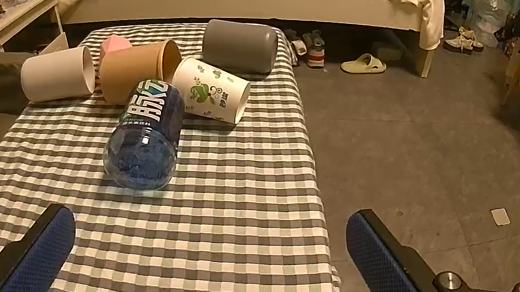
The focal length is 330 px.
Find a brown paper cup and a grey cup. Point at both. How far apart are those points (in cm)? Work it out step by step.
Brown paper cup: pixel (133, 74), depth ≈ 37.6 cm
Grey cup: pixel (239, 47), depth ≈ 45.8 cm
Difference in the image plane ≈ 14.0 cm
Depth difference = 45.8 - 37.6 = 8.2 cm
Straight-line distance = √(difference in the image plane² + depth difference²) = √(14.0² + 8.2²) = 16.2 cm
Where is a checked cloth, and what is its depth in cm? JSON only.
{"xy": [170, 262], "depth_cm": 25.3}
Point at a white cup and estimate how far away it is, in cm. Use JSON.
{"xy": [56, 76], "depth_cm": 41.2}
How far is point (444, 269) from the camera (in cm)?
65.9
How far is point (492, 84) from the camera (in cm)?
139.8
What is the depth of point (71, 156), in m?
0.357
